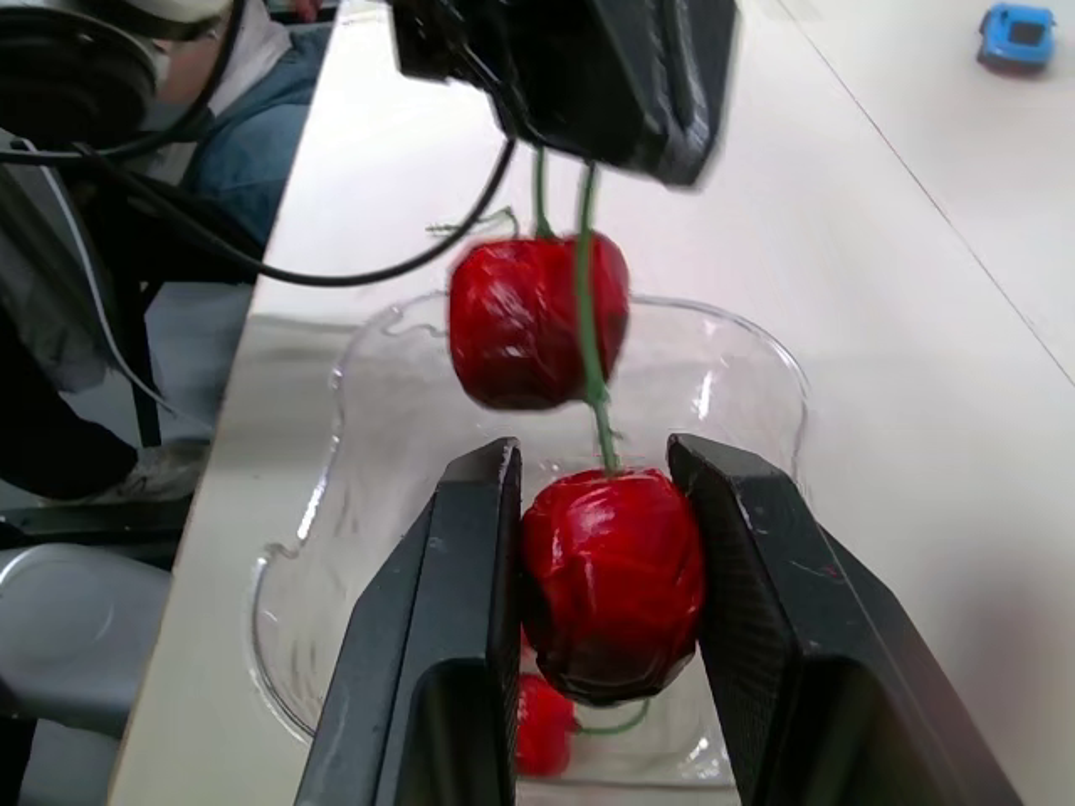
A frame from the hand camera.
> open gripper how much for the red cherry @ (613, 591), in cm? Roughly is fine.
About 2 cm.
